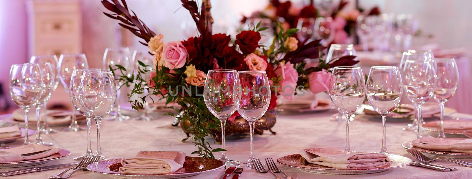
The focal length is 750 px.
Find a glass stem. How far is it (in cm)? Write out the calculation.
Location: (251, 140)
Edge pixels: (250, 162), (252, 121)
Apparent size = sqrt((252 - 250)^2 + (162 - 121)^2) = 41 px
Physical size: about 9.8 cm
Depth = focal length * physical size / apparent size = 750 * 9.8 / 41 = 179.3 cm
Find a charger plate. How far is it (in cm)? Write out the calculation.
Location: (338, 171)
Edge pixels: (277, 161), (411, 163)
Apparent size = sqrt((411 - 277)^2 + (163 - 161)^2) = 134 px
Physical size: about 30.7 cm
Depth = focal length * physical size / apparent size = 750 * 30.7 / 134 = 171.8 cm
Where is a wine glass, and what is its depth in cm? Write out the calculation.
Location: (251, 101)
Edge pixels: (250, 168), (252, 71)
Apparent size = sqrt((252 - 250)^2 + (168 - 71)^2) = 97 px
Physical size: about 22.7 cm
Depth = focal length * physical size / apparent size = 750 * 22.7 / 97 = 175.5 cm
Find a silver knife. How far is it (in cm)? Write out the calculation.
Location: (429, 167)
Edge pixels: (412, 163), (449, 170)
Apparent size = sqrt((449 - 412)^2 + (170 - 163)^2) = 38 px
Physical size: about 8.9 cm
Depth = focal length * physical size / apparent size = 750 * 8.9 / 38 = 175.7 cm
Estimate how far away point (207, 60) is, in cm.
203.1
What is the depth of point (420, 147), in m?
1.917
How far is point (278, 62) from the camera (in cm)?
218.5
